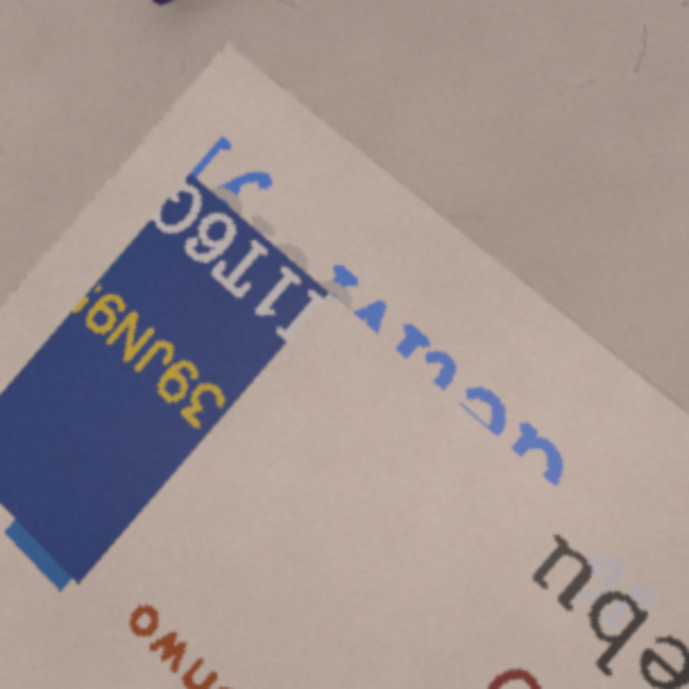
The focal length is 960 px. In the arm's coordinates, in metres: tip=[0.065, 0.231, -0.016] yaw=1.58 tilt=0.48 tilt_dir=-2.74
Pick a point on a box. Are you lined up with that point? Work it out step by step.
Box: at (320, 495)
Going straight down, the gripper lands at: (387, 594)
Offset right in the image ≈ -0.009 m
Offset up in the image ≈ 0.013 m
Image right, in the arm's axes = (cos(yaw), sin(yaw)) = (cos(1.58), sin(1.58)) = (-0.009, 1.000)
Image up, in the arm's axes = (-sin(yaw), cos(yaw)) = (-1.000, -0.009)
Move = offset right × image right + offset up × image up = -0.009 × (-0.009, 1.000) + 0.013 × (-1.000, -0.009) = (-0.013, -0.009) m
New position = tip + move = (0.065, 0.231) + (-0.013, -0.009) = (0.052, 0.222) m
Distance to move = √((-0.013)² + (-0.009)²) = 0.016 m
Lined up (within 0.02 m)? 0.016 < 0.02, so yes
